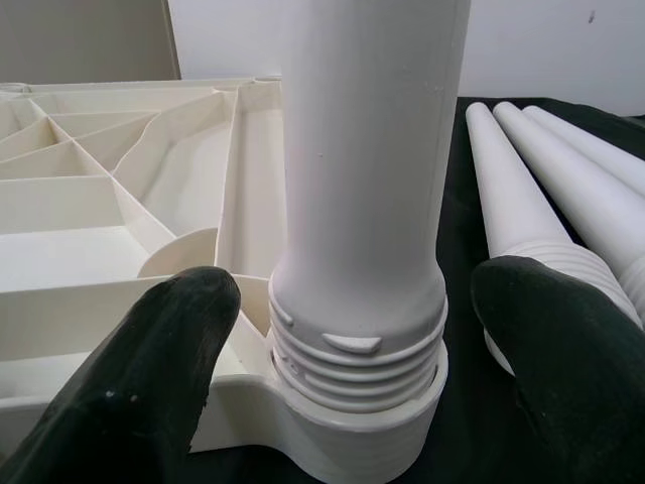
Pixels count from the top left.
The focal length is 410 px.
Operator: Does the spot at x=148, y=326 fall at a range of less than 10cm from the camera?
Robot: yes
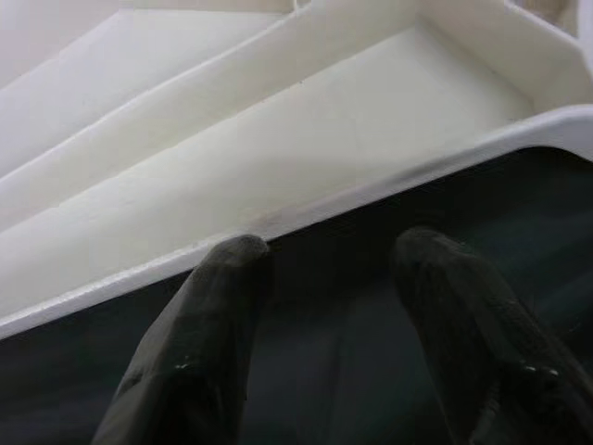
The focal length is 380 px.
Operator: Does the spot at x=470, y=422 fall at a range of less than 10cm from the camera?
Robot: yes
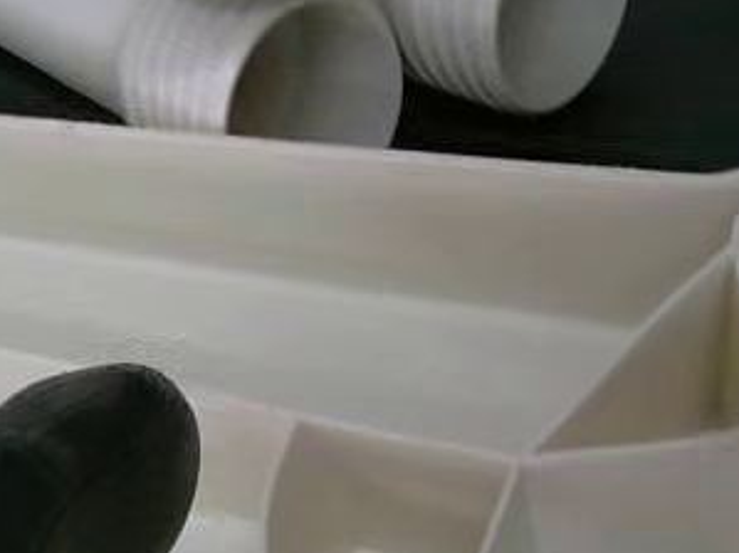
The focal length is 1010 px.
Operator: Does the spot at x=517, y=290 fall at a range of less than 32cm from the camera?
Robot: yes
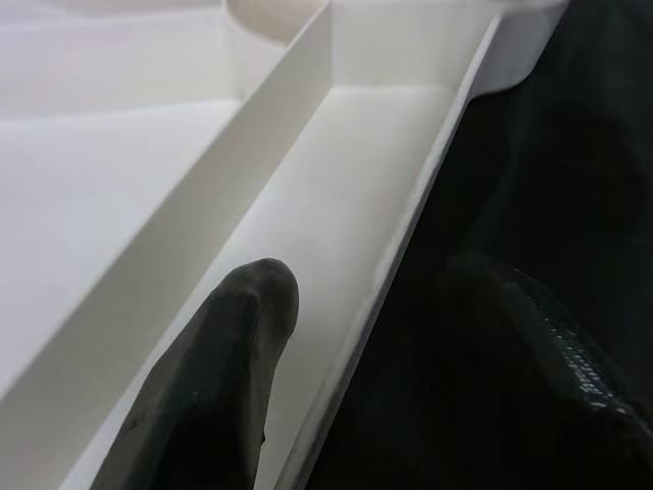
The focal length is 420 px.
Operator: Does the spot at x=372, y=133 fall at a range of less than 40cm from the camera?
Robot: yes
